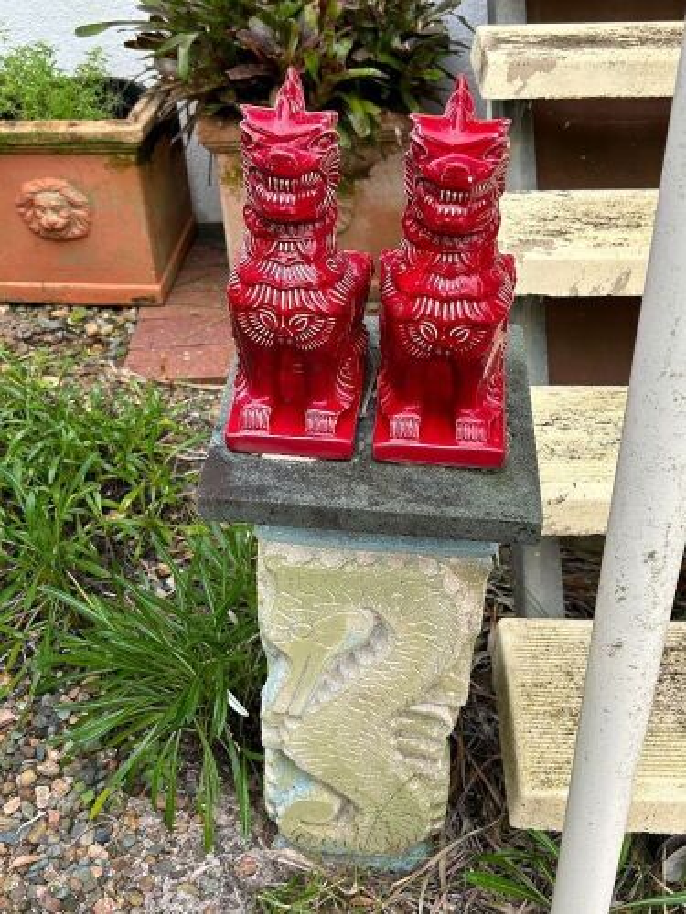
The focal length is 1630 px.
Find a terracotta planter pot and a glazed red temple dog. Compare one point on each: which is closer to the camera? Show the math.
Terracotta planter pot: at (353, 196), depth ≈ 248.9 cm
Glazed red temple dog: at (447, 298), depth ≈ 126.1 cm
Comparison: 126.1 < 248.9
Closer: glazed red temple dog
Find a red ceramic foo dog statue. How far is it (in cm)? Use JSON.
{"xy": [295, 287], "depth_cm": 126.0}
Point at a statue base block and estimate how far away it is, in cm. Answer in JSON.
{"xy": [385, 483], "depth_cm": 131.3}
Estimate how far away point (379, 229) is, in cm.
252.9
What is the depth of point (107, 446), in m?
2.117
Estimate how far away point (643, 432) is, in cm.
111.5
